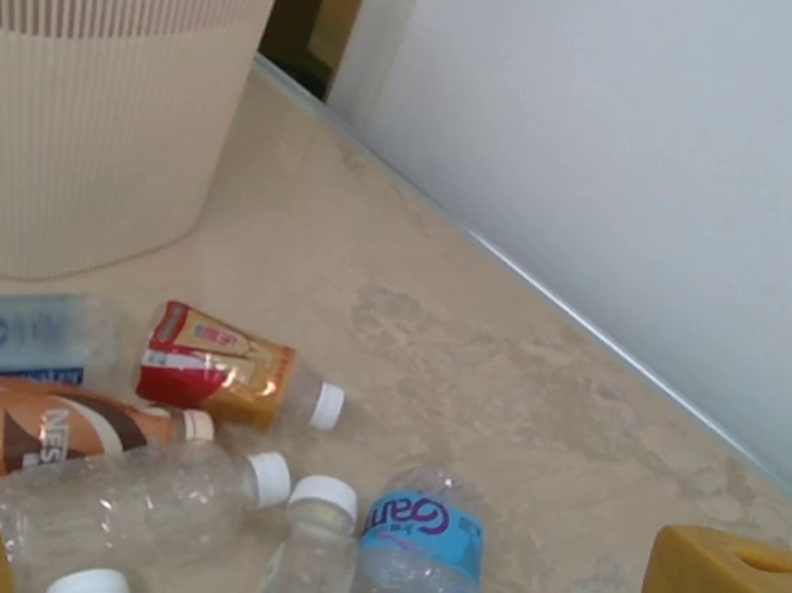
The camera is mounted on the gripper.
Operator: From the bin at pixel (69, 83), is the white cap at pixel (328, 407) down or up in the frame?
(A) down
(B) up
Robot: A
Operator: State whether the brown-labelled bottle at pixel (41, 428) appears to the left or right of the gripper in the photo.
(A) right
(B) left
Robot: B
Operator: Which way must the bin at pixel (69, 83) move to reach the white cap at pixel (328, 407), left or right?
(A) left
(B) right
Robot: B
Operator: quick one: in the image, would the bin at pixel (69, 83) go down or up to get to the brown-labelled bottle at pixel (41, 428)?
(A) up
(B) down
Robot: B
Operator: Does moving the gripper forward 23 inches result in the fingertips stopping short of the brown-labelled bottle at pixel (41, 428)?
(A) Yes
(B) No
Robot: B
